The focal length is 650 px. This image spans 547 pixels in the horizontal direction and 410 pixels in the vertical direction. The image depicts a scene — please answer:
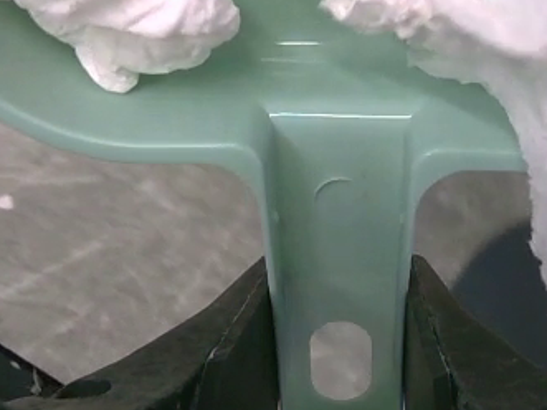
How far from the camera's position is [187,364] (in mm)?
88

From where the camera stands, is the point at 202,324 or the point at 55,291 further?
the point at 55,291

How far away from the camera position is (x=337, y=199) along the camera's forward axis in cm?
11.6

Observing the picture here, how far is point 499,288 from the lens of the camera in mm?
381

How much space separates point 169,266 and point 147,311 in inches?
1.24

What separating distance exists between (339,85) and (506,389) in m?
0.070

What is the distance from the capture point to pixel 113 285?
0.413 m

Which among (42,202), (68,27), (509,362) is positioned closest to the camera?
(509,362)

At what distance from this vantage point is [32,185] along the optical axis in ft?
1.308

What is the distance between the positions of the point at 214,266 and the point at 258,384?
1.023 feet

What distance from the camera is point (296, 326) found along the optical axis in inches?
5.00

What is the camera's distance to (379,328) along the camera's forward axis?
12.4cm

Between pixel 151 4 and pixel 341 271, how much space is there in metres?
0.060

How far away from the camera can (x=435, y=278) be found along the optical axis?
4.85 inches

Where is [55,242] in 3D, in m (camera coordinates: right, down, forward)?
(-0.127, 0.022, 0.406)

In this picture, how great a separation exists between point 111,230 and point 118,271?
2.6cm

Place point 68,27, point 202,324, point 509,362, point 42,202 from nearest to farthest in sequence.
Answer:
1. point 509,362
2. point 202,324
3. point 68,27
4. point 42,202

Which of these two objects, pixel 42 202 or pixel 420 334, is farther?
pixel 42 202

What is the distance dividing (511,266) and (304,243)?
0.301m

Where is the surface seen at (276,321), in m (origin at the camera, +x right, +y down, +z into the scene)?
(0.001, 0.022, 0.122)

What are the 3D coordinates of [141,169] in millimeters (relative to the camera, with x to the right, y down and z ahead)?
(-77, -21, 400)

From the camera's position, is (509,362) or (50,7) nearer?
(509,362)

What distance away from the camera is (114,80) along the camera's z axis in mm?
126
